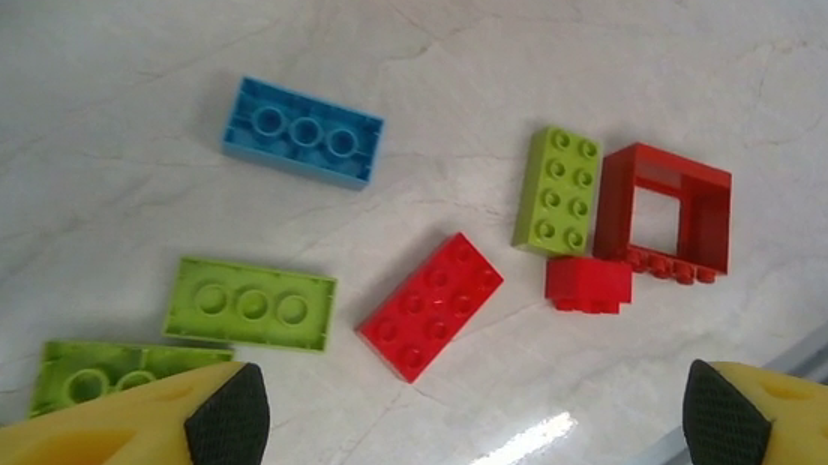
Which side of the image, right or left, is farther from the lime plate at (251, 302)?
right
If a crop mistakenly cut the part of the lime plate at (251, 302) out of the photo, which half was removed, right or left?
left
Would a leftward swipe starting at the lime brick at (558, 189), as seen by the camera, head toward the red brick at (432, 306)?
yes
